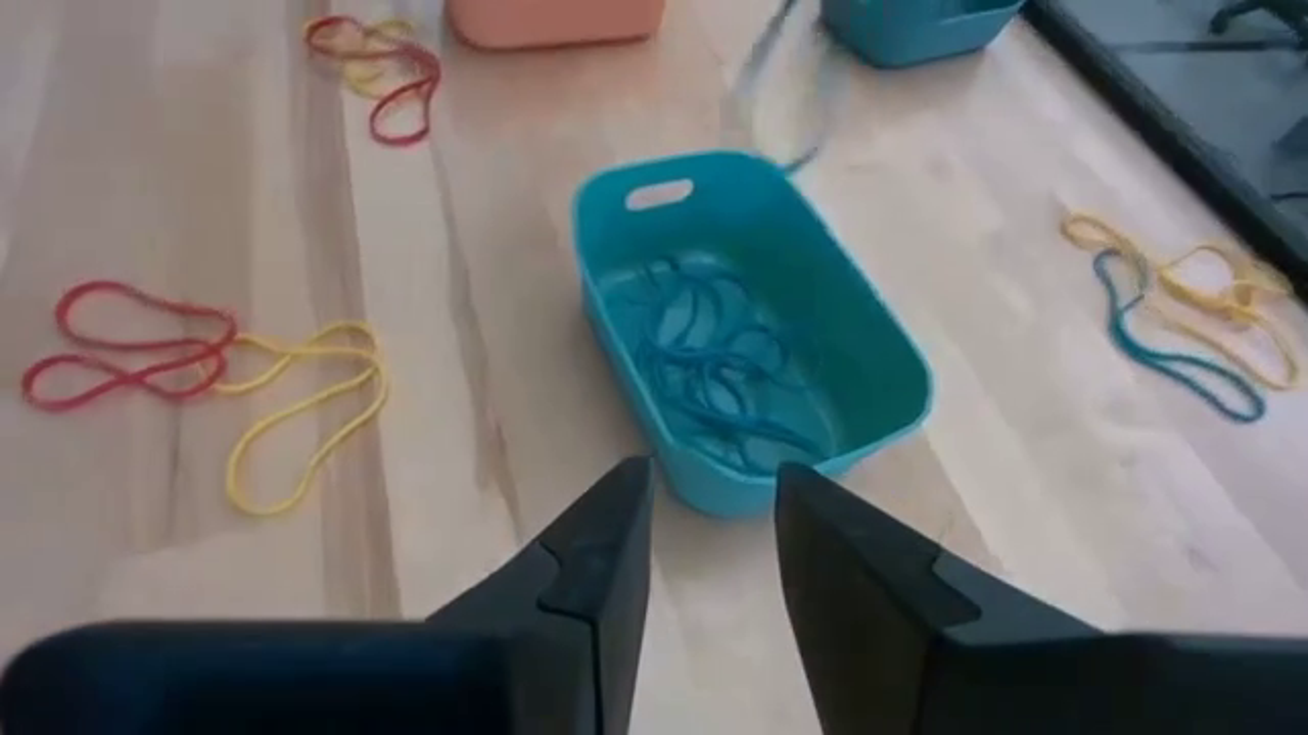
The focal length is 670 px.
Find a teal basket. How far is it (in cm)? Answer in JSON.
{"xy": [706, 211], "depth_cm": 32.1}
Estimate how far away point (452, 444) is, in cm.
27.0
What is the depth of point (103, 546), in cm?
22.8
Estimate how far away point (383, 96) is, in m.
0.38
